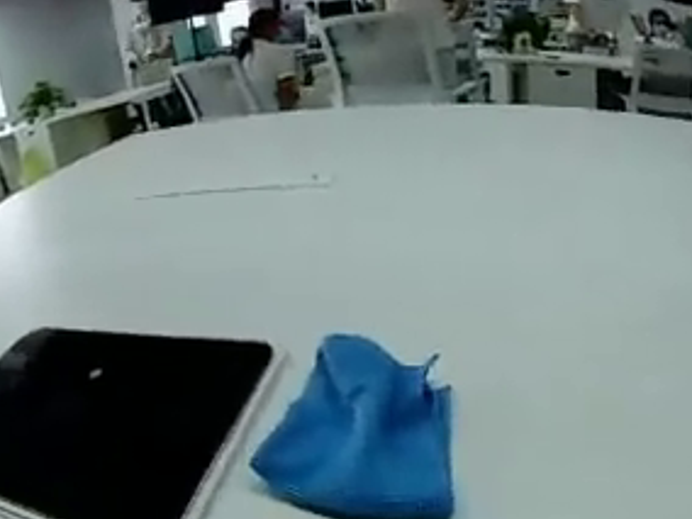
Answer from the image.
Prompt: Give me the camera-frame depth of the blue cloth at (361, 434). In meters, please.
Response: Estimated at 0.220 meters.

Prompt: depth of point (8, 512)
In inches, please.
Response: Roughly 7.9 inches.

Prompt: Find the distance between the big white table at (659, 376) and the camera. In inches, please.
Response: That's 10.3 inches.

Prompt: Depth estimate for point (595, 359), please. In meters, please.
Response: 0.284 meters from the camera.

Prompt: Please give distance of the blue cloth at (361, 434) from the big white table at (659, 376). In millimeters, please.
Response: approx 188 millimeters

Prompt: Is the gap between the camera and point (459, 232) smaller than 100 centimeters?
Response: yes

